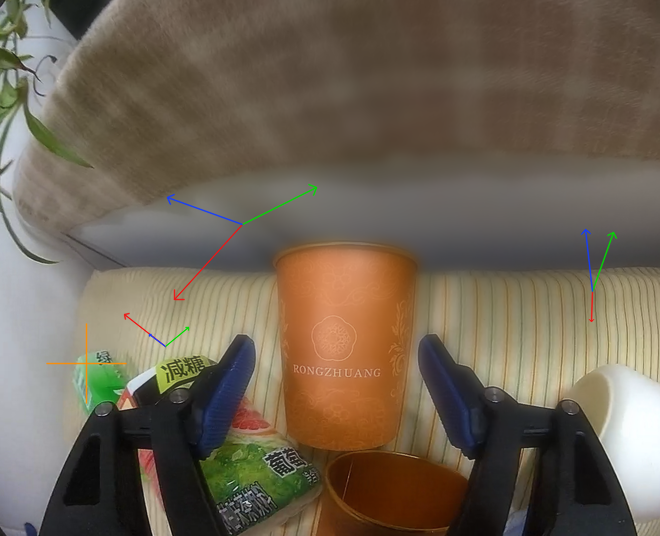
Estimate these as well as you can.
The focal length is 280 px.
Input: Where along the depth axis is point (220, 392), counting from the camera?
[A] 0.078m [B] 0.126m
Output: A
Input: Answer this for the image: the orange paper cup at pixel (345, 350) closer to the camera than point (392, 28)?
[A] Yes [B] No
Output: B
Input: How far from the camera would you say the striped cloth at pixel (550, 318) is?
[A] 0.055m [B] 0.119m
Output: B
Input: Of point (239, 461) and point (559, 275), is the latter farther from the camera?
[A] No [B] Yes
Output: B
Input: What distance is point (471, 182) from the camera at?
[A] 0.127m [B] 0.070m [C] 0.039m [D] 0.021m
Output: A
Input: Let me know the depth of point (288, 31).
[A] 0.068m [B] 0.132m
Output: A
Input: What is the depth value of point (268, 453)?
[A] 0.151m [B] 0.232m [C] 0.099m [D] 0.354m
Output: C
